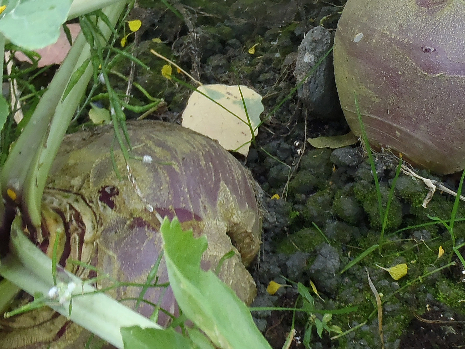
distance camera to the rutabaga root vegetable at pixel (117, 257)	16.4in
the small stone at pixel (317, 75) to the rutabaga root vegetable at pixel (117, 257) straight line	6.8in
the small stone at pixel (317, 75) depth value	21.5in
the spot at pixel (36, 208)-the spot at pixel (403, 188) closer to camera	the spot at pixel (36, 208)
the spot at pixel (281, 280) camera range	18.9in
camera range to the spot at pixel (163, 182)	17.2in
